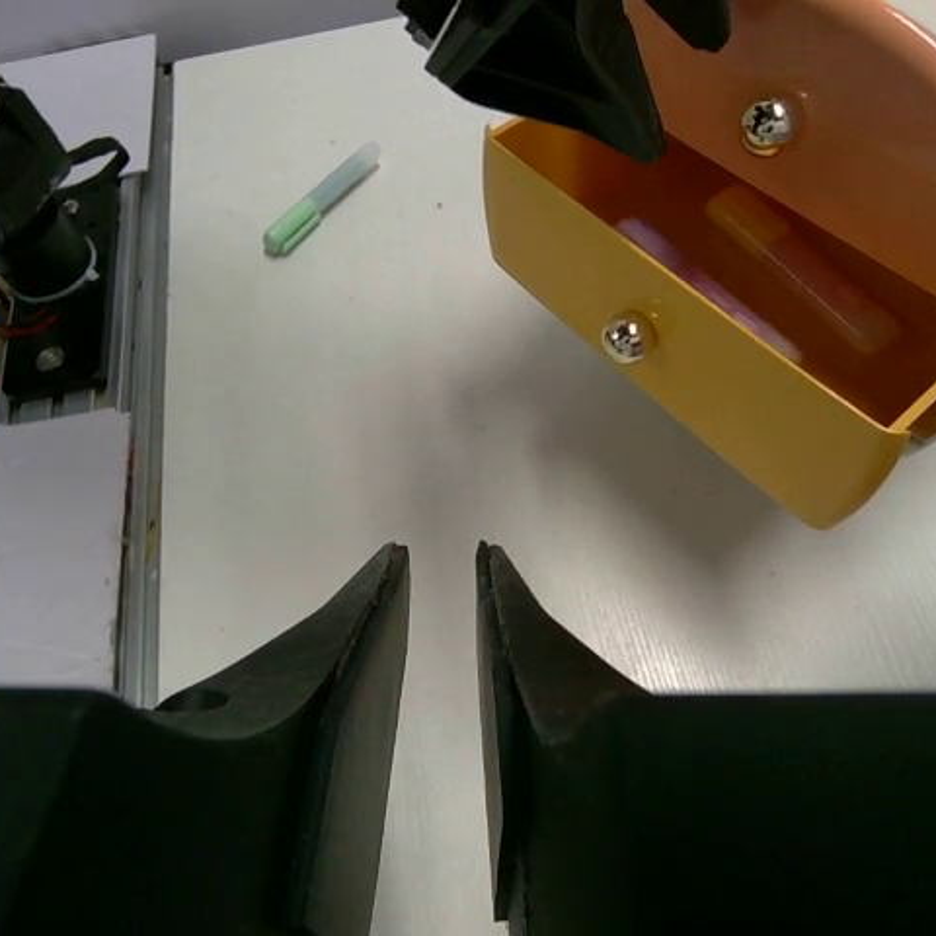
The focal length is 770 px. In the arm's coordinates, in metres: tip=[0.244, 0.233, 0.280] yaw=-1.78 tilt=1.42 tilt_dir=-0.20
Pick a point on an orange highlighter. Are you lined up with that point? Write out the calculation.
Orange highlighter: at (736, 209)
Spot straight below the gripper: (496, 781)
Error right in the image ≈ 0.129 m
Error up in the image ≈ 0.254 m
Image right, in the arm's axes = (cos(yaw), sin(yaw)) = (cos(-1.78), sin(-1.78)) = (-0.208, -0.978)
Image up, in the arm's axes = (-sin(yaw), cos(yaw)) = (0.978, -0.208)
Move = error right × image right + error up × image up = 0.129 × (-0.208, -0.978) + 0.254 × (0.978, -0.208) = (0.222, -0.179) m
Goal = tip + move = (0.244, 0.233) + (0.222, -0.179) = (0.466, 0.054) m
Distance to move = √(0.222² + (-0.179)²) = 0.285 m
Lined up (within 0.02 m)? 0.285 ≥ 0.02, so no
